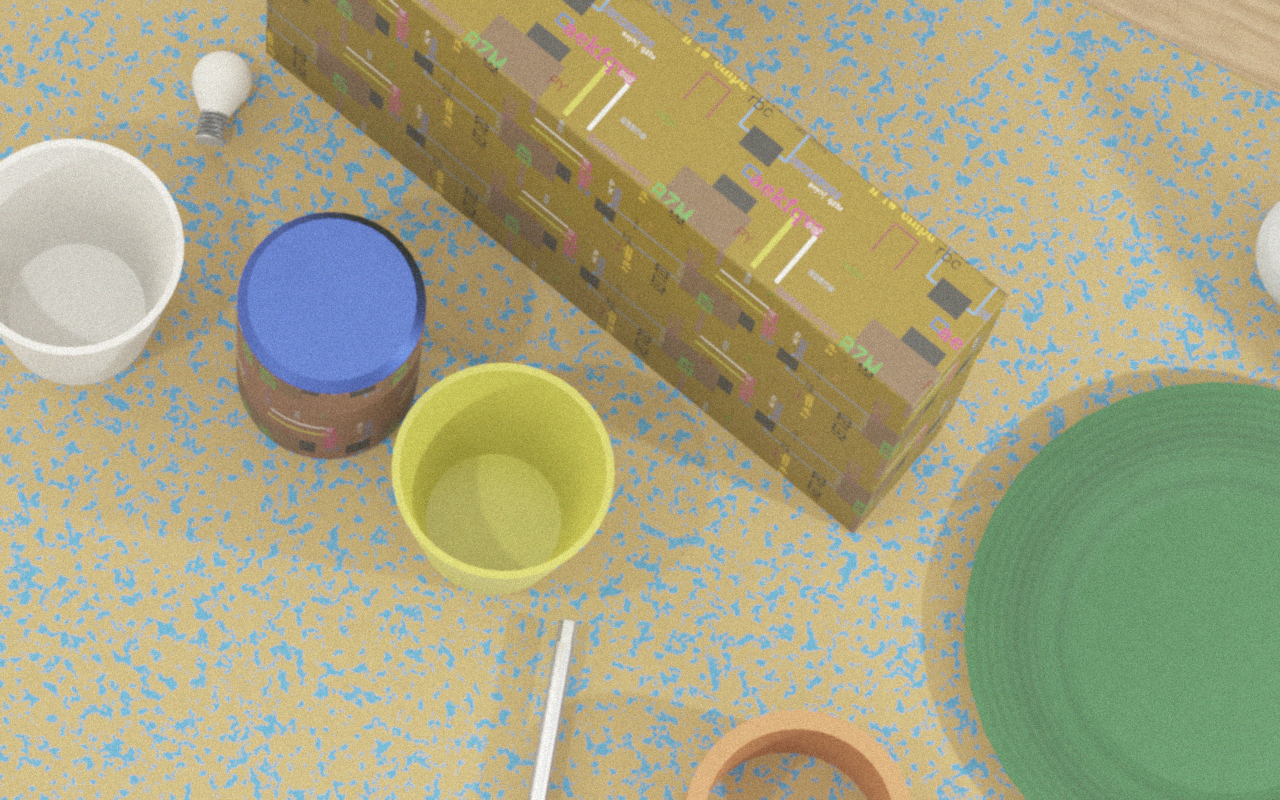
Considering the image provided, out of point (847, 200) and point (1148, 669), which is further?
point (1148, 669)

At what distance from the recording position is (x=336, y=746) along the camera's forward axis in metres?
2.14

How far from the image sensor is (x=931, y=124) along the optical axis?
2.23 meters

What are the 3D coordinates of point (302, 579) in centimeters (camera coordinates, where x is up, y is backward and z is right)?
(-7.3, -215.6, -13.7)

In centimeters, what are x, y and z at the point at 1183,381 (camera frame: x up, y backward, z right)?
(0.8, -220.6, 22.6)

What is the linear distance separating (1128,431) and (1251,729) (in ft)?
0.43

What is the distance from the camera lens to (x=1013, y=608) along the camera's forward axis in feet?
7.10

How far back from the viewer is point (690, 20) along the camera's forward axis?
2.23 m

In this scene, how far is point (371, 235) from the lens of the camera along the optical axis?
2.08 metres

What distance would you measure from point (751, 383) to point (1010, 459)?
141mm

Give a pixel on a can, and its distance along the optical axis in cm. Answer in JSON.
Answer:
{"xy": [329, 334], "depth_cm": 207.0}

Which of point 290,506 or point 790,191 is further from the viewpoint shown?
point 290,506

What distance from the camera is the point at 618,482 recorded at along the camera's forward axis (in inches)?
85.70

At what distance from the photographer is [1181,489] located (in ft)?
7.18

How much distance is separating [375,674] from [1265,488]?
374 mm

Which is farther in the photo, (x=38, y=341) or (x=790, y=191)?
(x=38, y=341)

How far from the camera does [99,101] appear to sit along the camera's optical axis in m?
2.20

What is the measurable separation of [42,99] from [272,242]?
0.17 meters
